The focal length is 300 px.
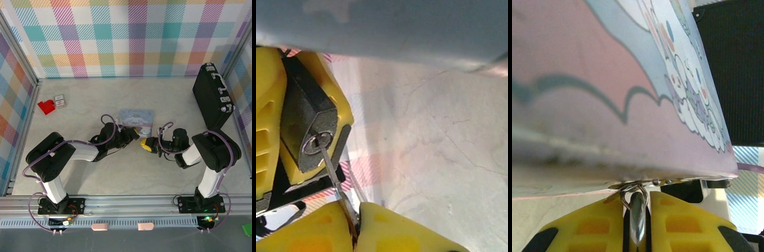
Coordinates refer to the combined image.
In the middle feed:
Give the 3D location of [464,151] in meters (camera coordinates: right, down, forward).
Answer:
(0.043, 0.013, 0.164)

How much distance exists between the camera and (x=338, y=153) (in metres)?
0.137

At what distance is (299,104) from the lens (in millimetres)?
93

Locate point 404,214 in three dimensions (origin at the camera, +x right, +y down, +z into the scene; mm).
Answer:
(22, 91, 316)

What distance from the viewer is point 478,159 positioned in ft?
0.501

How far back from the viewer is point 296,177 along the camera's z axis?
128 mm

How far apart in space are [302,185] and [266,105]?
6.3 centimetres

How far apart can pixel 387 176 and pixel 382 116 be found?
0.262 feet

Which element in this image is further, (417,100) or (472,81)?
(417,100)

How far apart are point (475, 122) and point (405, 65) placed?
8.8cm

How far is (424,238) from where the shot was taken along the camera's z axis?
72 mm

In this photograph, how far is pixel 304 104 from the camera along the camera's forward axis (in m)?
0.091

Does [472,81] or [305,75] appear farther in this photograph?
[472,81]

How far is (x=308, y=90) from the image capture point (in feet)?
0.299

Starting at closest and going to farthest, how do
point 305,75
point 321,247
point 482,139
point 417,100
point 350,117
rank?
point 321,247, point 305,75, point 350,117, point 482,139, point 417,100

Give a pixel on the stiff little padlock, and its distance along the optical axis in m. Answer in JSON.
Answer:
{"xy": [305, 116], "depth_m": 0.092}

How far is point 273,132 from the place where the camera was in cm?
10.1

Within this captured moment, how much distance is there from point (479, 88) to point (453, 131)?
0.038m
